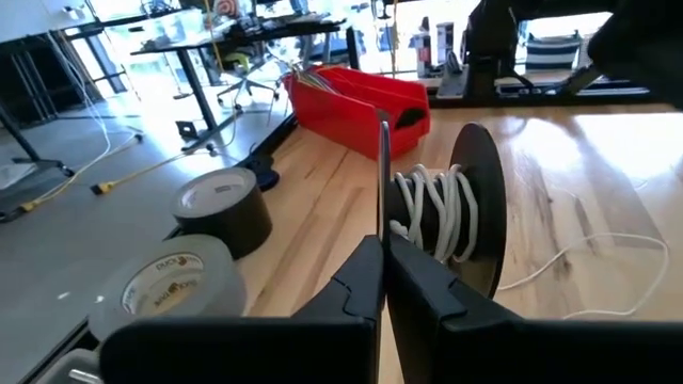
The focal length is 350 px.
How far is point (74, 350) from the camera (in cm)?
31.3
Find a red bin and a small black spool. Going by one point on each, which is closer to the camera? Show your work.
Red bin: at (339, 115), depth ≈ 57.6 cm
Small black spool: at (475, 153), depth ≈ 14.3 cm
Comparison: 14.3 < 57.6
Answer: small black spool
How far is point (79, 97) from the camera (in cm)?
379.0
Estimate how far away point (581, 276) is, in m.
0.328
